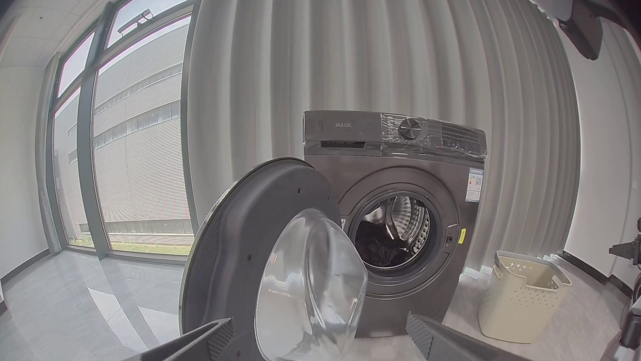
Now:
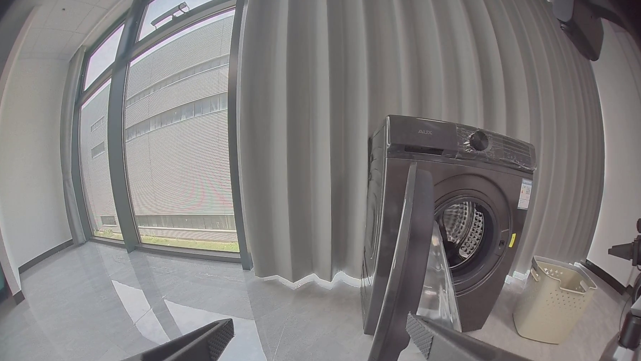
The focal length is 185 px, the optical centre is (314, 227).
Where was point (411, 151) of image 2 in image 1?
[328, 147]
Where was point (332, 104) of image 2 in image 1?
[273, 104]
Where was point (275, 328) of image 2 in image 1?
hidden
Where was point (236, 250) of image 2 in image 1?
hidden
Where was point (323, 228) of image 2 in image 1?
hidden
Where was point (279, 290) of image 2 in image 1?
hidden
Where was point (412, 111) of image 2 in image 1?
[357, 107]
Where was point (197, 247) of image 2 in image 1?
[163, 252]
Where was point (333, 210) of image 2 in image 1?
hidden
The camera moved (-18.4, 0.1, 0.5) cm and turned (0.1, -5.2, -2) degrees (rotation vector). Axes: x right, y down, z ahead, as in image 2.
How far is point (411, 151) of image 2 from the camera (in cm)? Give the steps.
In image 1: (328, 147)
Lens distortion: too large to triangulate
Estimated depth ≈ 46.7 cm
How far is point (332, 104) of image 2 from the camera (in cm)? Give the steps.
In image 1: (273, 104)
Lens distortion: too large to triangulate
Estimated depth ≈ 77.1 cm
